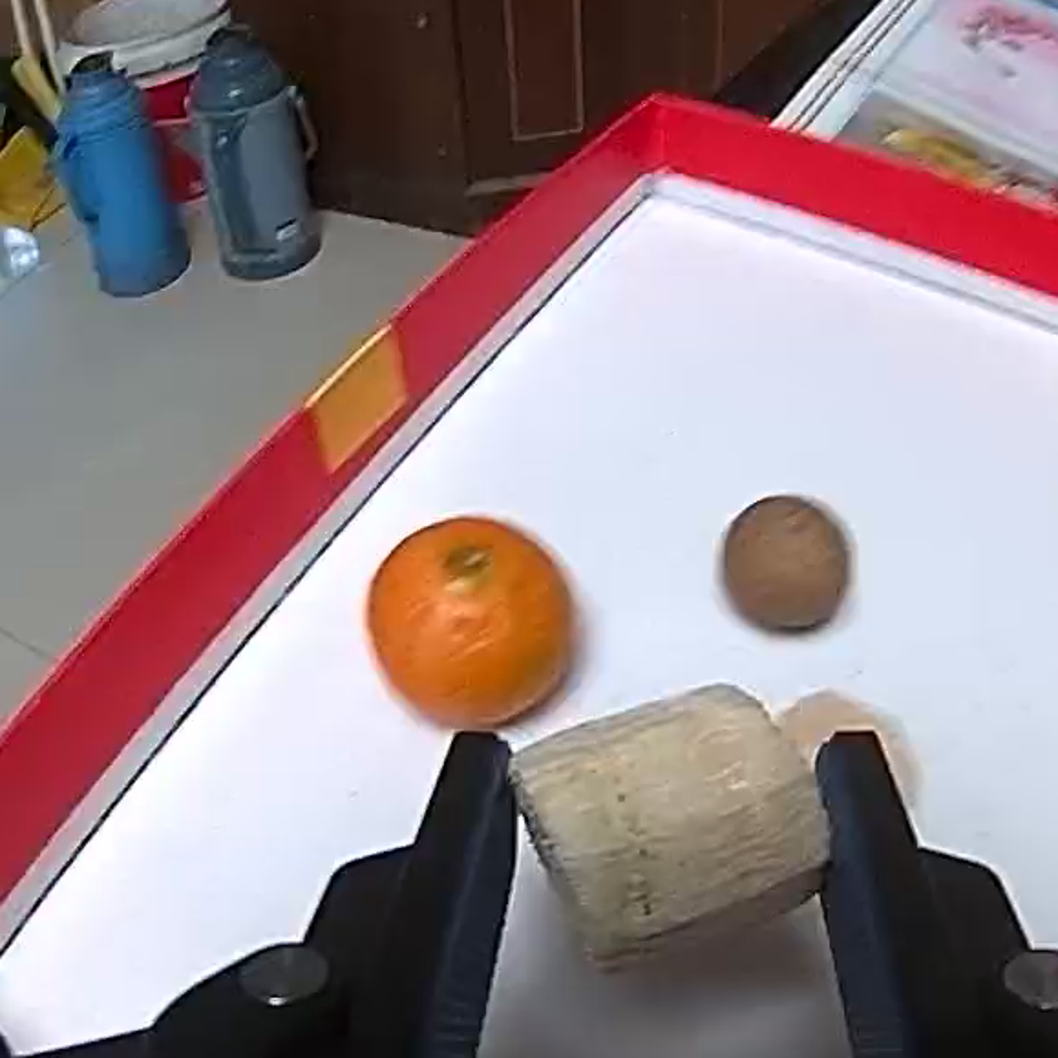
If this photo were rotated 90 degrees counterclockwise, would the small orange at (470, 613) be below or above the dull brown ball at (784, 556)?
below

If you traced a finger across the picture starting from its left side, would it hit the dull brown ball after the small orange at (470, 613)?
yes

